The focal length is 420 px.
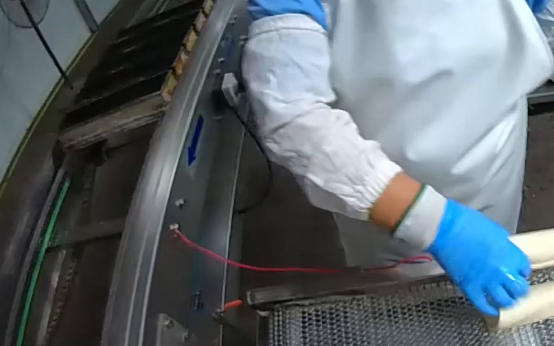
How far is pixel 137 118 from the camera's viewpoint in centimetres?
93.1

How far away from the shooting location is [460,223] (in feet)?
1.35

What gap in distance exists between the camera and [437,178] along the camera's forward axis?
0.55m

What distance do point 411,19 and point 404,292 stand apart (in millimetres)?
364

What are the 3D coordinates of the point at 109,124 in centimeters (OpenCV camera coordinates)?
(-41.5, -11.8, 96.9)

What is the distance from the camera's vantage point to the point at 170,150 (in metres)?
0.86

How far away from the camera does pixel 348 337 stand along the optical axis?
536 millimetres

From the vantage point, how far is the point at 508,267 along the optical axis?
15.46 inches

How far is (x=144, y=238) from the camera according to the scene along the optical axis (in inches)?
28.69

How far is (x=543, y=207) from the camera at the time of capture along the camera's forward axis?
1326 mm

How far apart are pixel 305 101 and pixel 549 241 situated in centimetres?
35.3

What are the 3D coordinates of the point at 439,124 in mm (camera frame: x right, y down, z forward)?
(202, -63, 502)

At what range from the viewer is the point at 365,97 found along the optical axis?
503 millimetres

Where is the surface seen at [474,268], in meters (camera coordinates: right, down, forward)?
(0.206, 0.102, 0.404)
